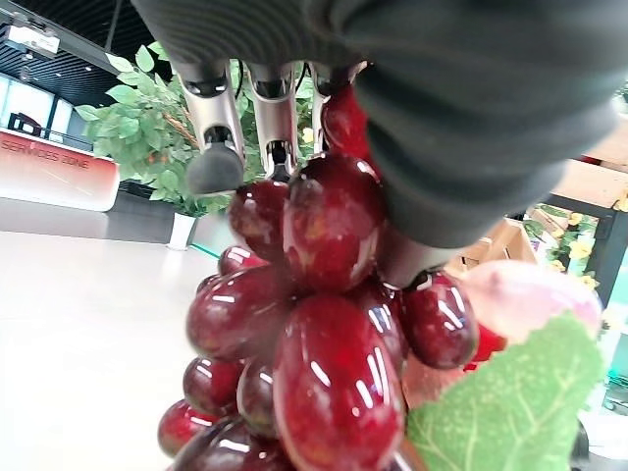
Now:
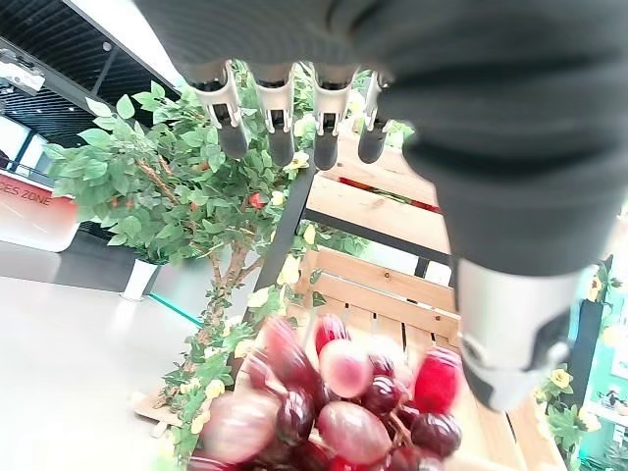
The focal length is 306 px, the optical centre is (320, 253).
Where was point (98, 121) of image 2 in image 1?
[122, 77]
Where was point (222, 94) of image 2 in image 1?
moved
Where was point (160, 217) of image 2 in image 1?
hidden
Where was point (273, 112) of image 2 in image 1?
moved
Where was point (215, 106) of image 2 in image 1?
moved
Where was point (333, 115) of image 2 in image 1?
moved
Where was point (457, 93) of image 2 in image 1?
on the gripper
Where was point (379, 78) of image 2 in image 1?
moved
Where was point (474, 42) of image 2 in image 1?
on the gripper
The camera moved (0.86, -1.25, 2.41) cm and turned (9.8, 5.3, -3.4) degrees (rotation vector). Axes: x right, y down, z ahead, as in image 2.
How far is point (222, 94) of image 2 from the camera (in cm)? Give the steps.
In image 1: it moved, so can't triangulate
Estimated depth: about 12.7 cm
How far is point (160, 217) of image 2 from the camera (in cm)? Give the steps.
In image 1: hidden, so can't triangulate
Estimated depth: about 87.0 cm
